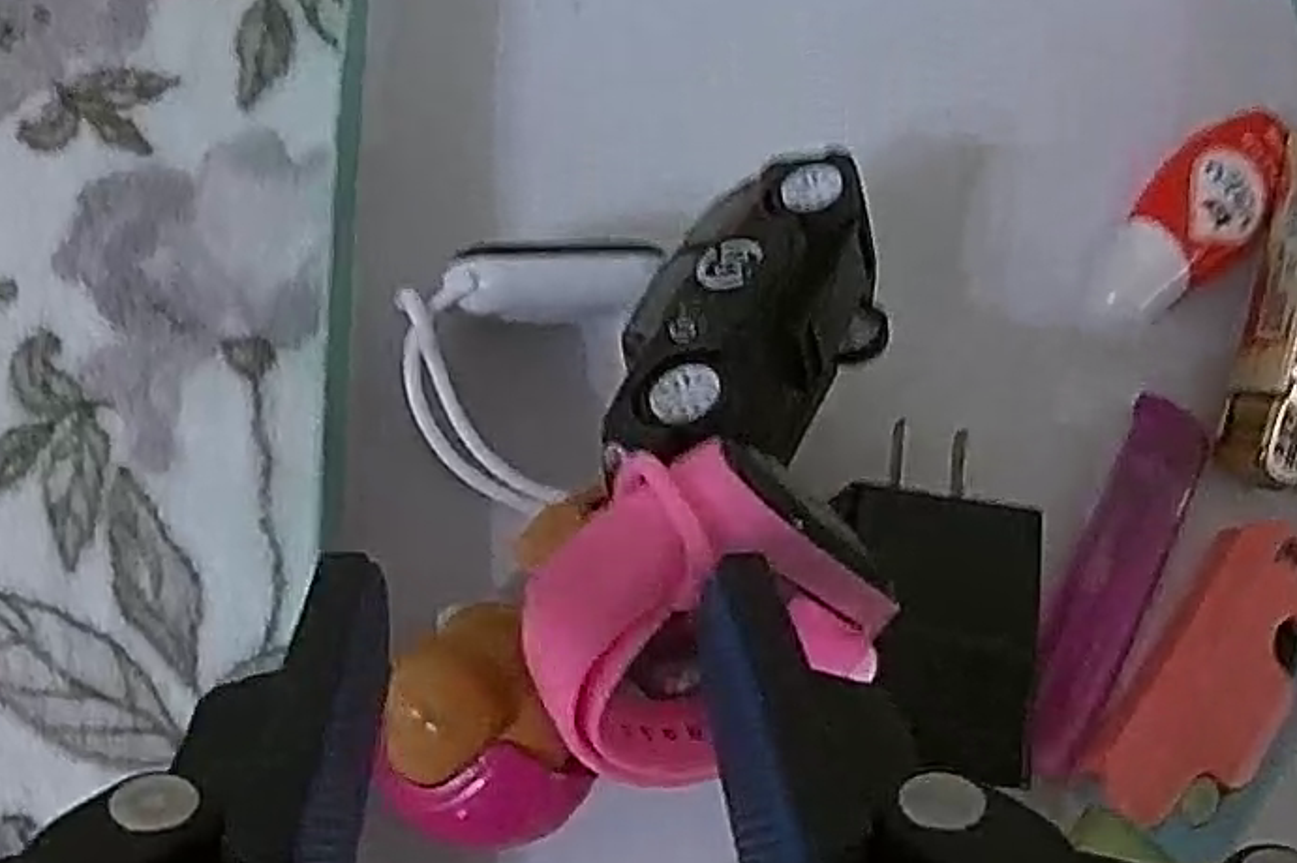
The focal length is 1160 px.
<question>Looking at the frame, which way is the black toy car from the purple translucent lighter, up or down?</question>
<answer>Up.</answer>
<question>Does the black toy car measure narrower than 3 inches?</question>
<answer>Yes.</answer>
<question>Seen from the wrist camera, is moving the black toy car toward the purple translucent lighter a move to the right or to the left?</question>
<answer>Right.</answer>
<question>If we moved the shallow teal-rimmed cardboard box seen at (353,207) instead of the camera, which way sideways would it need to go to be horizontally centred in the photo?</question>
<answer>Right.</answer>
